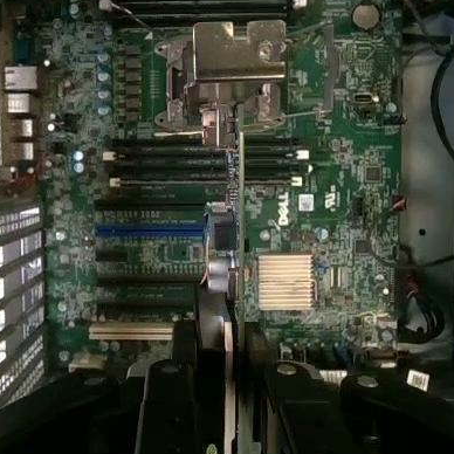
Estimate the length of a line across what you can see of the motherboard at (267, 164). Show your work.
Physical size ≈ 28.4 cm
Edges: (40, 171), (399, 161)
Size in pixels = √((399 - 40)² + (171 - 161)²) = 359 px
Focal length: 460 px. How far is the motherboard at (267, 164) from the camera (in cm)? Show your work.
Depth = focal length × physical size / size in pixels = 460 × 28.4 / 359 = 36.4 cm
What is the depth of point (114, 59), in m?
0.363
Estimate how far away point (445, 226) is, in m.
0.372
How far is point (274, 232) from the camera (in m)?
0.366
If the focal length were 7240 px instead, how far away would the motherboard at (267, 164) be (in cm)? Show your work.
Depth = focal length × physical size / size in pixels = 7240 × 28.4 / 359 = 572.7 cm
